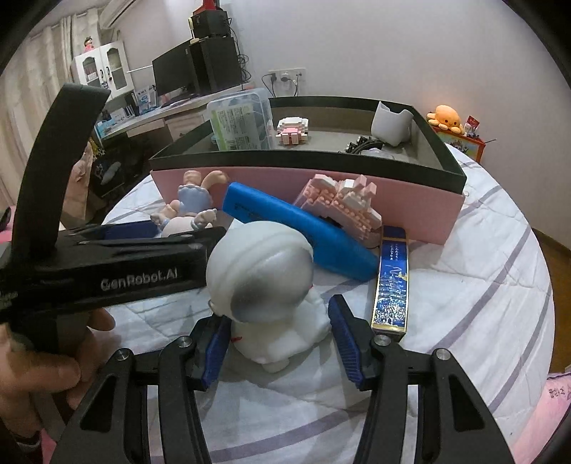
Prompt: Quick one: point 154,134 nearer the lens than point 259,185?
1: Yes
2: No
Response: 2

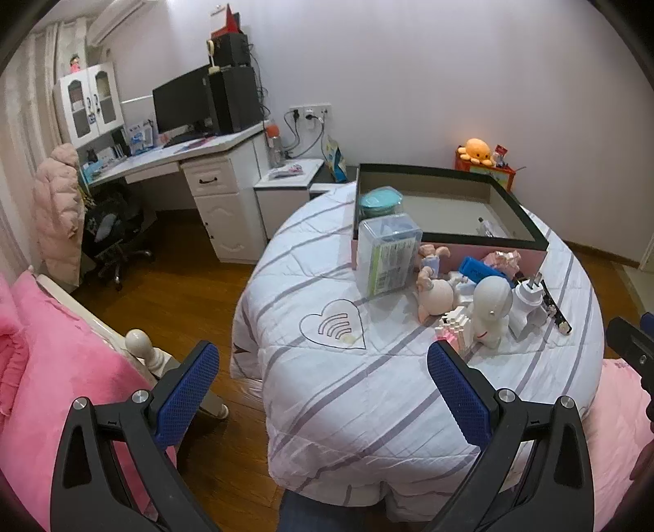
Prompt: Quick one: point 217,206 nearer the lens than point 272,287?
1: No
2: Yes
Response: 1

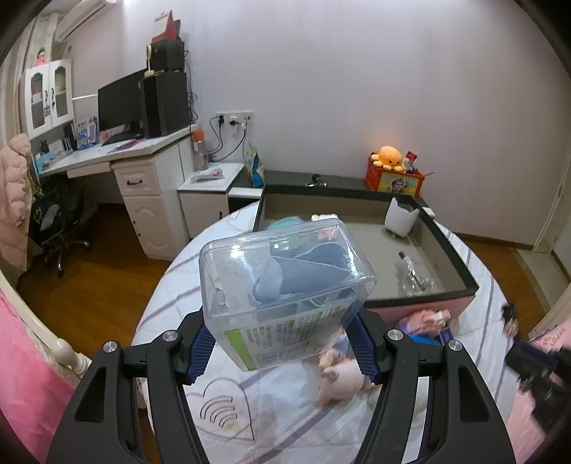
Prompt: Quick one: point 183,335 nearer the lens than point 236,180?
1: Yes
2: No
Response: 1

